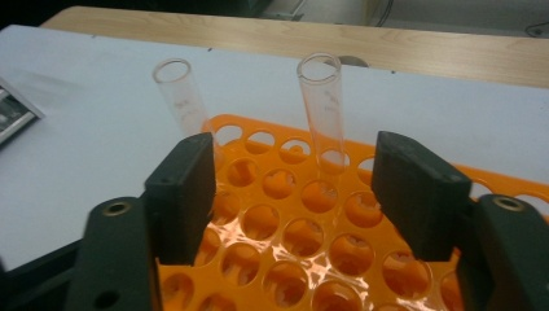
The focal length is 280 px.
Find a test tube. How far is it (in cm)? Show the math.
Location: (319, 68)
Edge pixels: (307, 115), (341, 113)
Apparent size = √((341 - 307)² + (115 - 113)²) = 34 px
Actual size ≈ 1.3 cm
Distance = focal length · actual size / apparent size = 280 · 1.3 / 34 = 10.7 cm
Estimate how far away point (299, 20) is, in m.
1.62
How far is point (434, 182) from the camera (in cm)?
7.1
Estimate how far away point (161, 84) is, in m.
0.11
